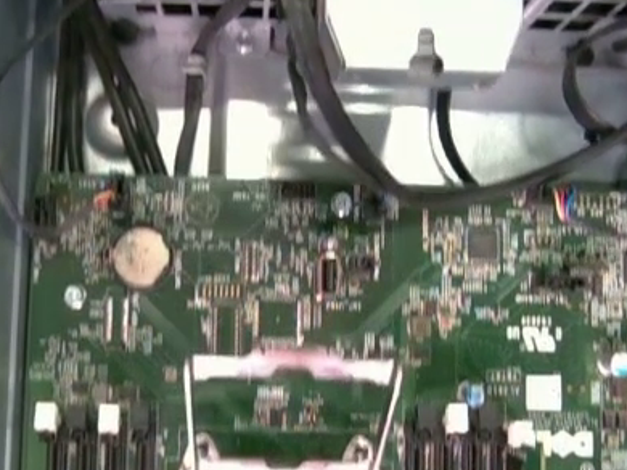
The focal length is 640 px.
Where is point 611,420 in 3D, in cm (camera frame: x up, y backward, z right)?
(-6.7, -23.3, 10.7)

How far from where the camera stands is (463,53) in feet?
0.52

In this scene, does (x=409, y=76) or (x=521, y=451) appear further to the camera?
(x=521, y=451)

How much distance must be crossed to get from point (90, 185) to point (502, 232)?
0.15 meters

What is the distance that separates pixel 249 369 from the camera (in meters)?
0.22

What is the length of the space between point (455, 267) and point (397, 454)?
0.07m

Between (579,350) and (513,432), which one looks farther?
(579,350)

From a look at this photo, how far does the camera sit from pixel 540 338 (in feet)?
0.77

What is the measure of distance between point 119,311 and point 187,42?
10.9cm

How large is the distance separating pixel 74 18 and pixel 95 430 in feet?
0.50

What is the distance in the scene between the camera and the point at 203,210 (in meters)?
0.23

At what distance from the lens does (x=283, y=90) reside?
9.94 inches

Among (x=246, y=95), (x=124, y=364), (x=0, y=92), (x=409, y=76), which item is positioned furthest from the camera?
(x=246, y=95)

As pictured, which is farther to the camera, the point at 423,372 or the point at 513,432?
the point at 423,372

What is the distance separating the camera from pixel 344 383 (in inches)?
8.87

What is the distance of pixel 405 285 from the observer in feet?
0.77

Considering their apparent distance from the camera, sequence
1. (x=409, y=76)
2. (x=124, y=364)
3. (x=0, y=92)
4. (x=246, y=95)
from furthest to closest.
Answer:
(x=246, y=95) > (x=124, y=364) > (x=0, y=92) > (x=409, y=76)

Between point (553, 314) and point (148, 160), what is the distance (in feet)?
0.53

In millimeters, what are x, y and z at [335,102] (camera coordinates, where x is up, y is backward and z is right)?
(35, -174, 5)

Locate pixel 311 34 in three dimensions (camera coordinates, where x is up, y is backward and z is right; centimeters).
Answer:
(5.1, -16.7, -0.1)

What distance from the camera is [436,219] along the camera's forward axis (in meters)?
0.24

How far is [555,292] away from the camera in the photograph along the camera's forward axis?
0.782 ft

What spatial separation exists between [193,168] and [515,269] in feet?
0.41
